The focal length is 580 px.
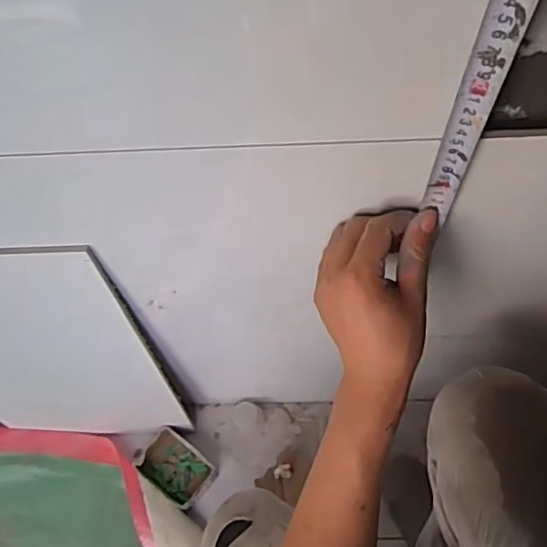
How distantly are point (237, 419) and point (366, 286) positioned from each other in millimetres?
653

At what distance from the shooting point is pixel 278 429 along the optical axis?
1.052 m

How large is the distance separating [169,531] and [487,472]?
2.022 ft

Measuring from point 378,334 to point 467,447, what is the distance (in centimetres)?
16.2

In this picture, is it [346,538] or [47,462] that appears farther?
[47,462]

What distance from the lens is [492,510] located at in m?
0.519

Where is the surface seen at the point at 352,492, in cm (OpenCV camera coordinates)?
(6.1, 17.0, 44.8)

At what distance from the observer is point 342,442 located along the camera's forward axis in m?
0.461

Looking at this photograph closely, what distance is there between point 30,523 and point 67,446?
142mm

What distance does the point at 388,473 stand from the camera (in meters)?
0.928

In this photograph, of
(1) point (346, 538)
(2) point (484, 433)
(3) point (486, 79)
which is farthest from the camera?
(2) point (484, 433)

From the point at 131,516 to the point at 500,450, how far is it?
0.659 meters

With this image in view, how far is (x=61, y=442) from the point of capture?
1.091 m

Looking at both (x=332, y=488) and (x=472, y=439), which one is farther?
(x=472, y=439)

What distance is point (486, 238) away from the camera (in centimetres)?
75.6

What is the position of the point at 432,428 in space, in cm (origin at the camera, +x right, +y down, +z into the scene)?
(15.9, 15.4, 57.8)

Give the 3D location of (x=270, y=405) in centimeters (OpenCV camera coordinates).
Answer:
(-0.6, 24.2, 106.4)

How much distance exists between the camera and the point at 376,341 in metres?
0.454

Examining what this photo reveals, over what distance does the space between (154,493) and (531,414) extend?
646 millimetres

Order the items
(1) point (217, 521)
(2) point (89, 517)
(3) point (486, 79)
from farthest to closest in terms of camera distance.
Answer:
(2) point (89, 517) > (1) point (217, 521) > (3) point (486, 79)

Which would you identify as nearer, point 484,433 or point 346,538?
point 346,538

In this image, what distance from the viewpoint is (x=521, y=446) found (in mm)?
520

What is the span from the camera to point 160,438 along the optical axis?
1031 mm
